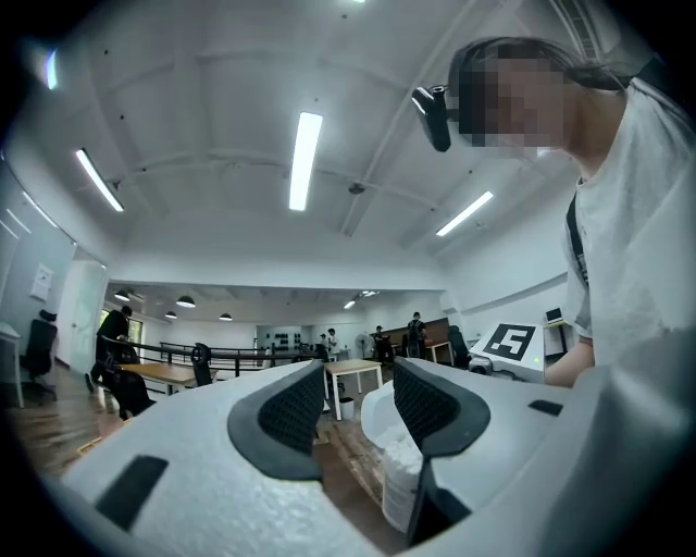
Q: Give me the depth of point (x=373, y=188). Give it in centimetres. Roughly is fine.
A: Roughly 245 centimetres from the viewpoint.
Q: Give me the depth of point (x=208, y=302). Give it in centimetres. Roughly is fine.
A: Roughly 440 centimetres from the viewpoint.
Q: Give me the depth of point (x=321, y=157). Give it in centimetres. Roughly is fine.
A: Roughly 207 centimetres from the viewpoint.
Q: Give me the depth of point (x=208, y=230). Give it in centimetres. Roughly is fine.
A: Roughly 239 centimetres from the viewpoint.
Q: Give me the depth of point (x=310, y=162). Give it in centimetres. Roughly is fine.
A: Roughly 139 centimetres from the viewpoint.
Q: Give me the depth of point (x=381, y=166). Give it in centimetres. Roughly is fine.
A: Roughly 220 centimetres from the viewpoint.
